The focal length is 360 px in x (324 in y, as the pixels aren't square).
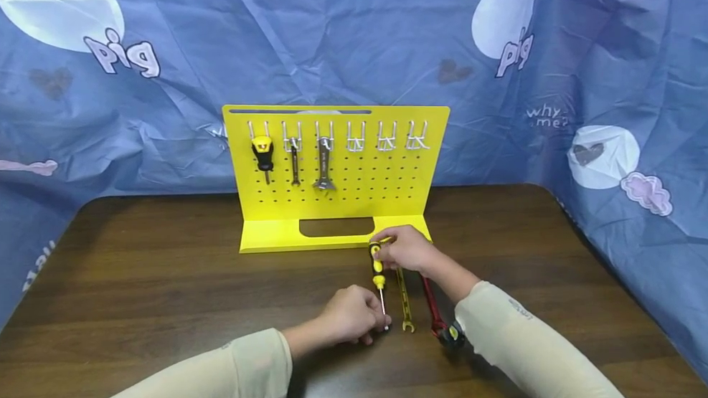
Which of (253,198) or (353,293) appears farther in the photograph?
(253,198)

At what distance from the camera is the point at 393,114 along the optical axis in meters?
0.578

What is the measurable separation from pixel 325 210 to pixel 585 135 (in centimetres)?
49.7

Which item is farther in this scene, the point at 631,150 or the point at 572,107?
the point at 572,107

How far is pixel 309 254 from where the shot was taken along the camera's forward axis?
0.661 metres

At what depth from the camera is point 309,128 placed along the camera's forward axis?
0.576 metres

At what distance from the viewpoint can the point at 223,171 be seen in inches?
26.03

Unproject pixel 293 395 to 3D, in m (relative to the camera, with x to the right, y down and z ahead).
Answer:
(-0.080, 0.290, 0.499)

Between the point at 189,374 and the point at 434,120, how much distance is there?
1.653 ft

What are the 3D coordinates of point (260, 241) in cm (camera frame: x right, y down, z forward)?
(-16.8, 8.4, 65.7)

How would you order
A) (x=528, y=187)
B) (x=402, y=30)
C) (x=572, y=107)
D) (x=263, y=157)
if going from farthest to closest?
(x=528, y=187), (x=572, y=107), (x=263, y=157), (x=402, y=30)

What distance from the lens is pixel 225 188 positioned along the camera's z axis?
69.2 cm

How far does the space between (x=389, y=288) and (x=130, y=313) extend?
0.401m

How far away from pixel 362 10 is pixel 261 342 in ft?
1.573

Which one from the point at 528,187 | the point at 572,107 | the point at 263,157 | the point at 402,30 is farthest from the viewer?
the point at 528,187

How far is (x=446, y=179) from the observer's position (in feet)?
2.657

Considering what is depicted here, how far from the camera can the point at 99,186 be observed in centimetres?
66.5

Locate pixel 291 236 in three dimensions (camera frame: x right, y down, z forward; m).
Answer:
(-0.114, 0.074, 0.661)

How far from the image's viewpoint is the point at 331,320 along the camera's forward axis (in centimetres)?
47.4

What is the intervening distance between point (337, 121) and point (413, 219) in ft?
0.961

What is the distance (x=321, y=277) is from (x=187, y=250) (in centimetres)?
24.4

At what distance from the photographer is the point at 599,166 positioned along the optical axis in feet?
2.062

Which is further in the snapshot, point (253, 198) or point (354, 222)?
point (354, 222)
